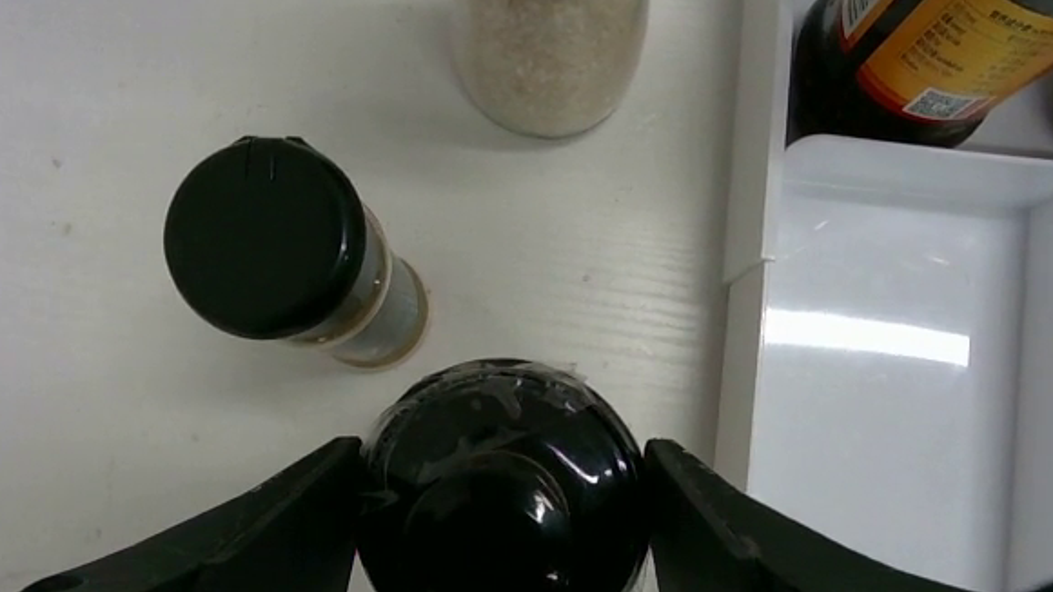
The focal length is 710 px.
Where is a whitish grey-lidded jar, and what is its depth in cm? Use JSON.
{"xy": [549, 31], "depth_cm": 18.5}
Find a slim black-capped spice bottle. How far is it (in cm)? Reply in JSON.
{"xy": [287, 256], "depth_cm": 13.7}
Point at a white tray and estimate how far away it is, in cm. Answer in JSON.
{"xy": [903, 349], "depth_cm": 24.0}
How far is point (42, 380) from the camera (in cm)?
24.3
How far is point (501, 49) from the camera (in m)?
0.198
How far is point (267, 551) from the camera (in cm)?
9.4
